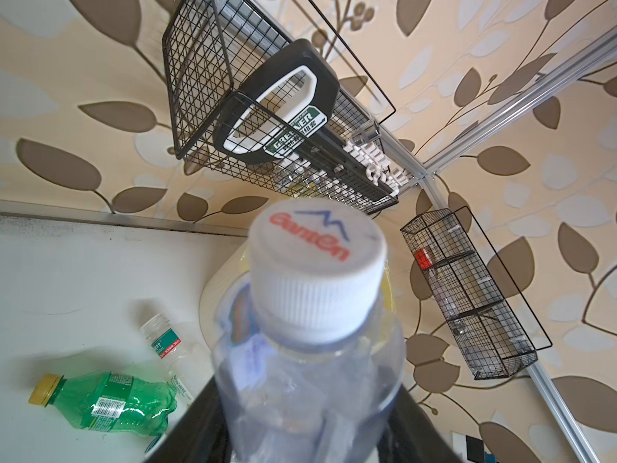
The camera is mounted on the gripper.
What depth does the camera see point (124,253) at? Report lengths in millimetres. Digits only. 467
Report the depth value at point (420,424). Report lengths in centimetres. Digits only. 7
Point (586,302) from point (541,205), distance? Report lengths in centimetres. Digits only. 22
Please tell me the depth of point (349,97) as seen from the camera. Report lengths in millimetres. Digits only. 438
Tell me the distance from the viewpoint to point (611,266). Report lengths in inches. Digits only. 22
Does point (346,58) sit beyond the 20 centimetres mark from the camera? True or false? True.
